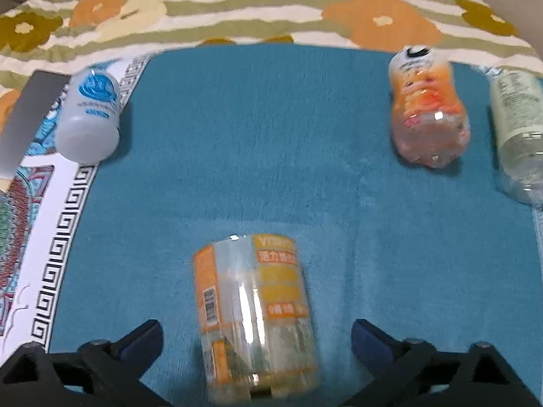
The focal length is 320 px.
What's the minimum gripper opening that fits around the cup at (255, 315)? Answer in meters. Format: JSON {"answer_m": 0.056}
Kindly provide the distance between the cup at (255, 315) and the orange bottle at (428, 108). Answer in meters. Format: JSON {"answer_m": 0.170}
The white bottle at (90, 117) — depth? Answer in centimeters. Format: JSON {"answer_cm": 21.7}
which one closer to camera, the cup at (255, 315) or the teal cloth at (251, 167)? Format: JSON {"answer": "cup"}
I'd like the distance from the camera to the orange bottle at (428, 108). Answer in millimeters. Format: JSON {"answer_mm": 170}
